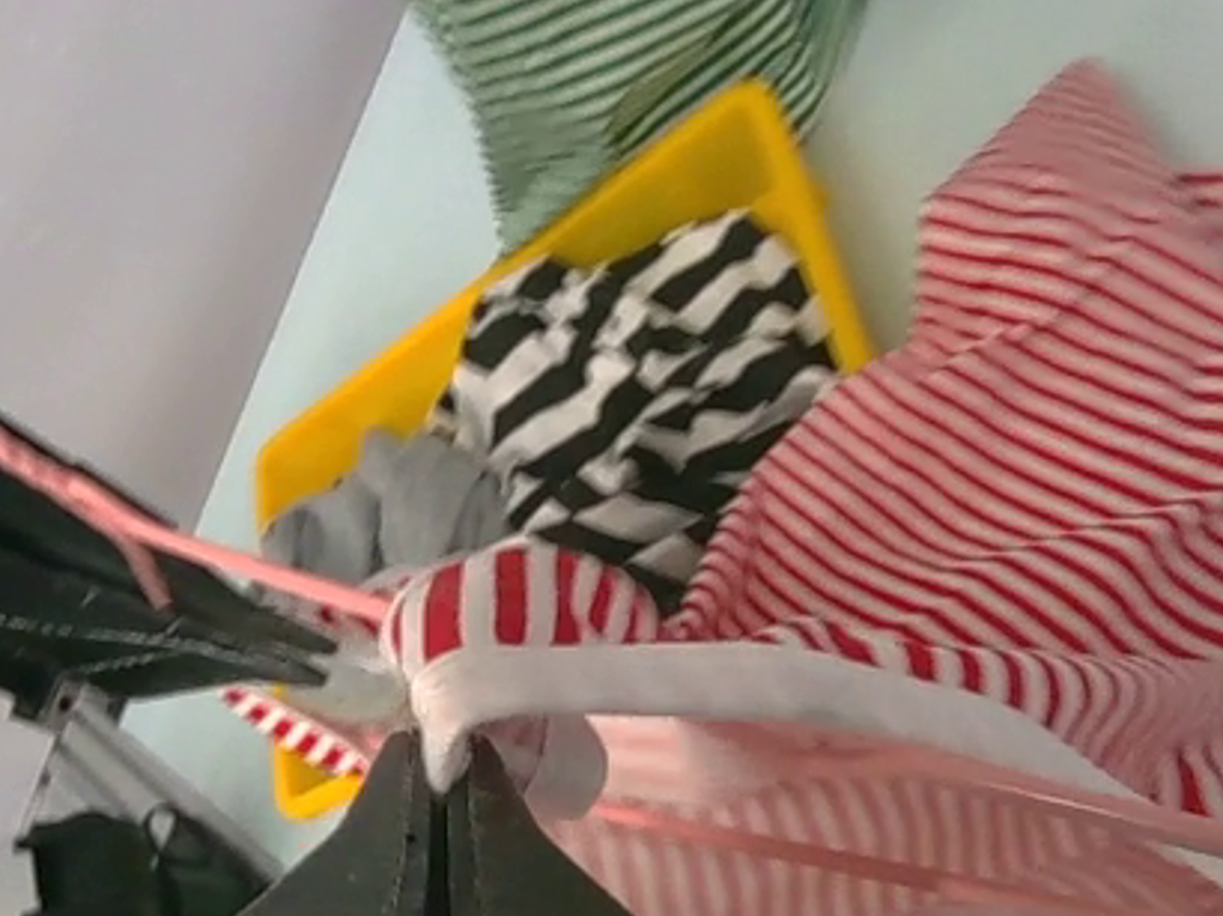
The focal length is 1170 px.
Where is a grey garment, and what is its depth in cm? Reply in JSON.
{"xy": [419, 499], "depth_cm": 60.8}
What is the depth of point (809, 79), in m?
0.58
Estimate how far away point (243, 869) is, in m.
0.72
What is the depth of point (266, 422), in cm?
85.4
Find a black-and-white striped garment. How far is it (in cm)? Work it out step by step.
Location: (624, 392)
Endpoints: (525, 529), (743, 216)
Apparent size = √((743 − 525)² + (529 − 216)²) = 381 px
Physical size ≈ 18.0 cm
Distance from the camera = focal length × physical size ÷ apparent size = 1170 × 18.0 ÷ 381 = 55.3 cm
